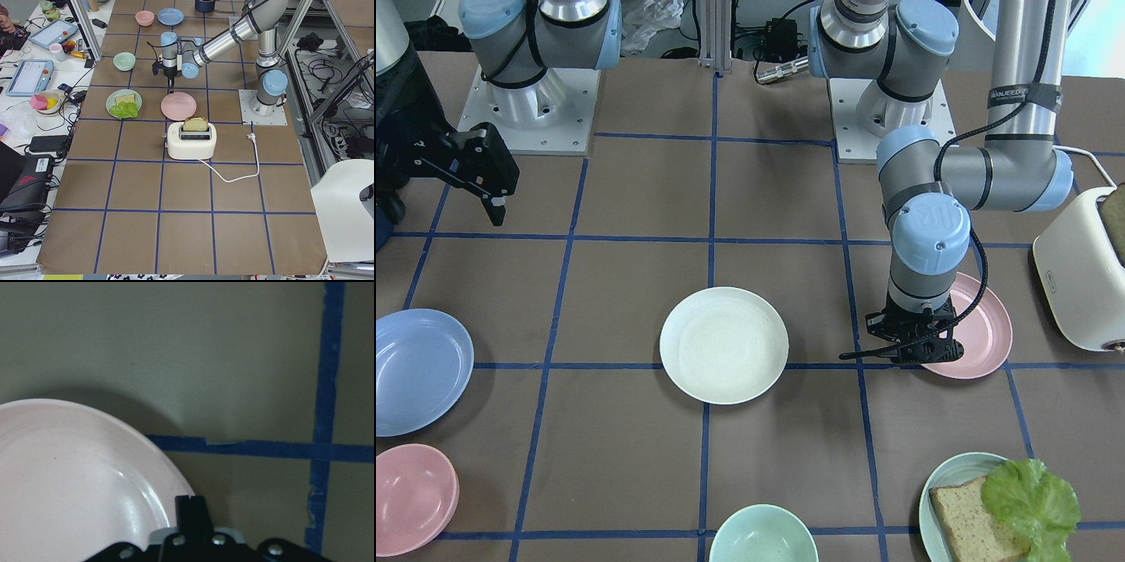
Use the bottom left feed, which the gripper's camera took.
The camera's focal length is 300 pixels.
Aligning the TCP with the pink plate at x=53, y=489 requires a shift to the left.
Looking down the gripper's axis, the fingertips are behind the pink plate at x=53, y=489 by 4 centimetres.
